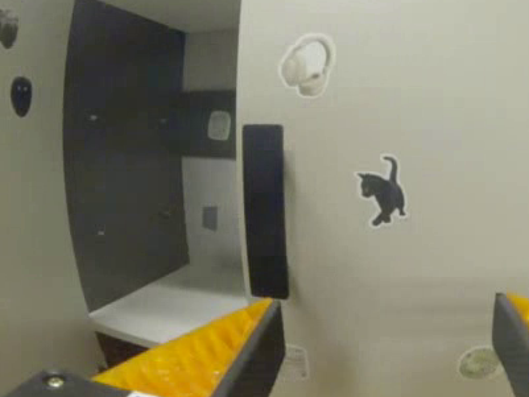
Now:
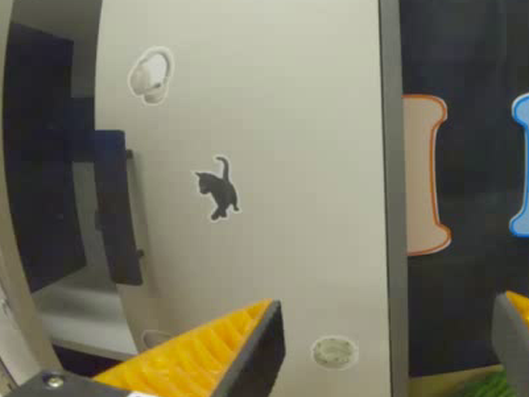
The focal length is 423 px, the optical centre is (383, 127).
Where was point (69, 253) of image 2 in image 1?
[169, 253]
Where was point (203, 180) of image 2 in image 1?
[367, 181]
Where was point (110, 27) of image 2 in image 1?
[253, 13]
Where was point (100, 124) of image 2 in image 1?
[247, 118]
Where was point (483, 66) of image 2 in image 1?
out of view
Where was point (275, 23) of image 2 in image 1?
[447, 14]
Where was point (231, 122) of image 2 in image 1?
[400, 118]
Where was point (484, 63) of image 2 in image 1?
out of view
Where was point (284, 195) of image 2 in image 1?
[454, 198]
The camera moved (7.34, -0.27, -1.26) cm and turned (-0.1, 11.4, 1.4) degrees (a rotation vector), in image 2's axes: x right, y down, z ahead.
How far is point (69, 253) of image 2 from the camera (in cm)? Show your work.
Match in image 1: (169, 253)
Lens distortion: too large to triangulate
Depth by eye ≈ 53.6 cm
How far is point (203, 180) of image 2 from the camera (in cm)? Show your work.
Match in image 1: (367, 181)
Lens distortion: too large to triangulate
Depth by eye ≈ 32.9 cm
